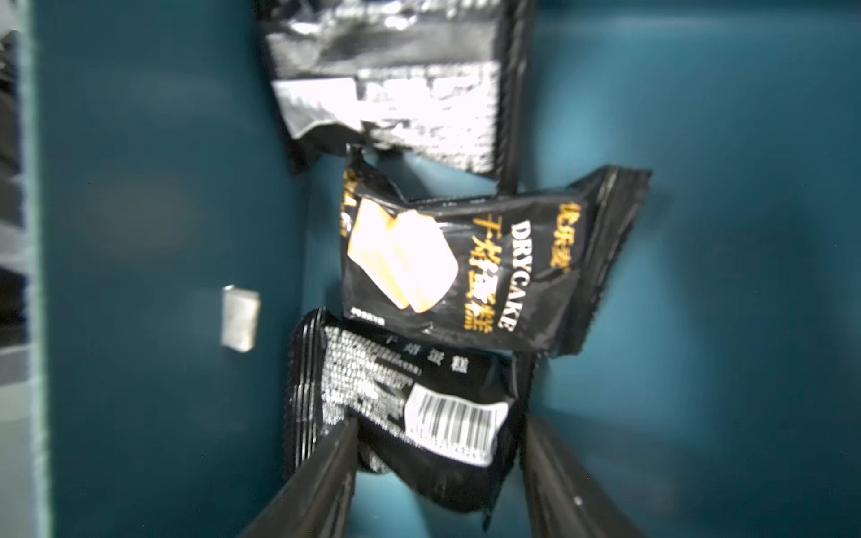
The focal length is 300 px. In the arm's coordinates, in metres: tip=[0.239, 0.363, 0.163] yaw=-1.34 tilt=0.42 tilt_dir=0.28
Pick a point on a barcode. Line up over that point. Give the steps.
Barcode: at (450, 424)
Going straight down, the gripper lands at: (434, 439)
Gap right in the picture: about 0.004 m
Gap up in the picture: about 0.010 m
Picture right, in the arm's axes = (cos(yaw), sin(yaw)) = (cos(-1.34), sin(-1.34)) = (0.229, -0.973)
Picture up, in the arm's axes = (-sin(yaw), cos(yaw)) = (0.973, 0.229)
Move = gap right * picture right + gap up * picture up = 0.004 * (0.229, -0.973) + 0.010 * (0.973, 0.229) = (0.011, -0.002) m
Target = tip + move = (0.239, 0.363) + (0.011, -0.002) = (0.250, 0.361) m
Length of the move = sqrt(0.011^2 + (-0.002)^2) = 0.011 m
Already lined up (within 0.02 m)? 0.011 < 0.02, so yes
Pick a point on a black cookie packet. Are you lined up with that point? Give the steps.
Black cookie packet: at (485, 273)
Going straight down, the gripper lands at: (434, 439)
Gap right in the picture: about 0.014 m
Gap up in the picture: about 0.050 m
Picture right, in the arm's axes = (cos(yaw), sin(yaw)) = (cos(-1.34), sin(-1.34)) = (0.229, -0.973)
Picture up, in the arm's axes = (-sin(yaw), cos(yaw)) = (0.973, 0.229)
Move = gap right * picture right + gap up * picture up = 0.014 * (0.229, -0.973) + 0.050 * (0.973, 0.229) = (0.052, -0.002) m
Target = tip + move = (0.239, 0.363) + (0.052, -0.002) = (0.291, 0.361) m
Length of the move = sqrt(0.052^2 + (-0.002)^2) = 0.052 m
Lined up (within 0.02 m)? 0.052 >= 0.02, so no
